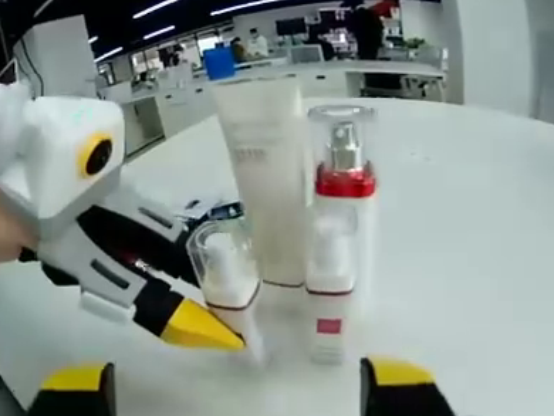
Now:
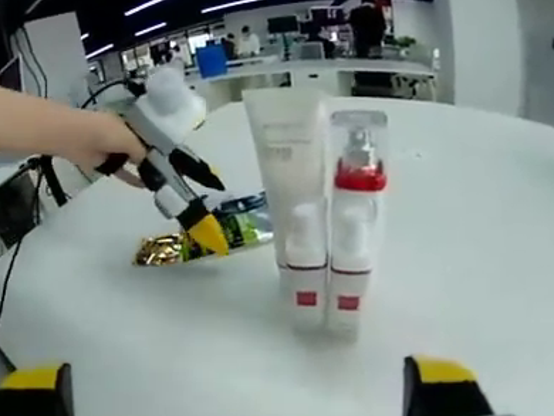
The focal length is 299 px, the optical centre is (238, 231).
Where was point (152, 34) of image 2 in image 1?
[162, 37]
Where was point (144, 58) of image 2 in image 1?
[153, 62]
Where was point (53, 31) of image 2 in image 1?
[61, 34]
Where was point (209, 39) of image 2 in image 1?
[218, 41]
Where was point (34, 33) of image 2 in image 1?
[42, 36]
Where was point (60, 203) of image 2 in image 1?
hidden
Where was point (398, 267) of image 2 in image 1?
[396, 281]
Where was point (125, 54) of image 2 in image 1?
[135, 57]
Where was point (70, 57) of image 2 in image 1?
[78, 61]
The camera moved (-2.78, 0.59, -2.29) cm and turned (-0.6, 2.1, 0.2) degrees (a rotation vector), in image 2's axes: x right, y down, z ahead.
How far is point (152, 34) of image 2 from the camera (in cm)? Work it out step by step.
Match in image 1: (162, 37)
Lens distortion: too large to triangulate
Depth by eye: about 441.2 cm
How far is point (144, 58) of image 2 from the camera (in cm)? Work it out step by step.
Match in image 1: (153, 62)
Lens distortion: too large to triangulate
Depth by eye: about 456.5 cm
